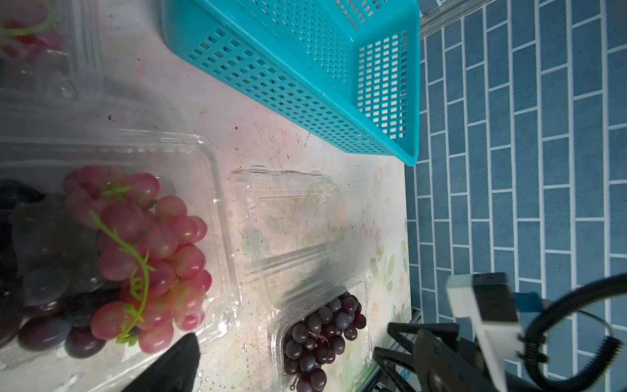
Between the spot at (284, 372) and the spot at (78, 378), what's closest to the camera?
the spot at (78, 378)
In this picture, how far from the camera is the spot at (561, 138)? Answer in cm. Round it. Write numbers in words.
forty-four centimetres
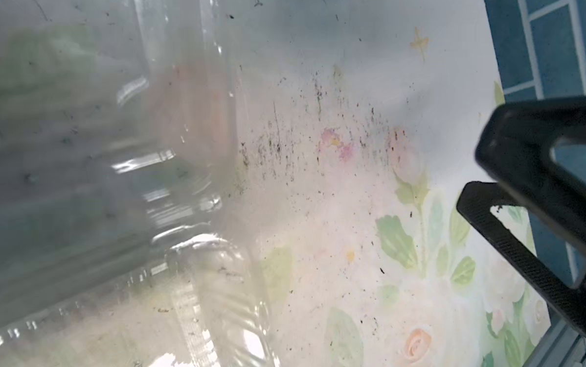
Between the spot at (473, 264) and the spot at (33, 93), what's closest to the camera?
the spot at (33, 93)
In this picture, how far from the camera is the spot at (37, 25)? Answer in cm. Round it. Write numbers in words.
fourteen centimetres
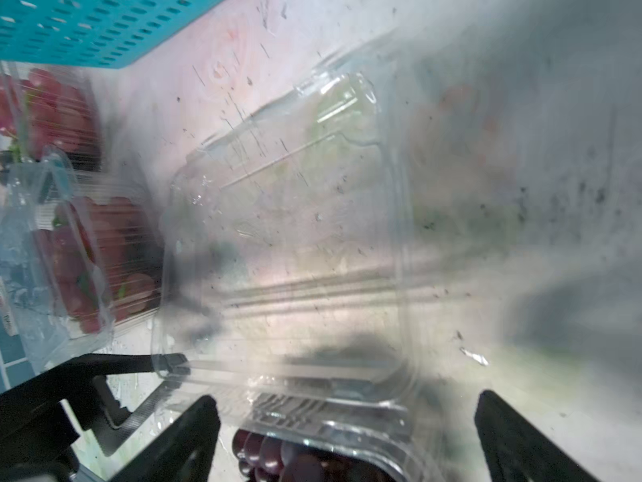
Between the spot at (418, 324) and the spot at (185, 413), what's closest to the camera?
the spot at (185, 413)
In this picture, how far from the camera is the spot at (406, 268)? Answer in cm. Round it. Write numbers in words.
thirteen centimetres
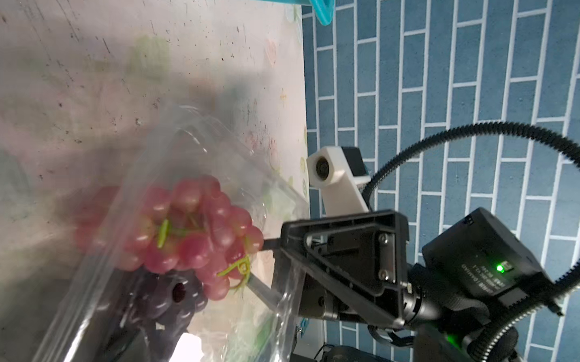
Between the spot at (573, 301) and the spot at (270, 50), what's closest to the camera?
the spot at (270, 50)
In this picture, how far from the camera is the spot at (223, 78)? Answer in cm. Round it. Write numbers in words.
twenty-seven centimetres
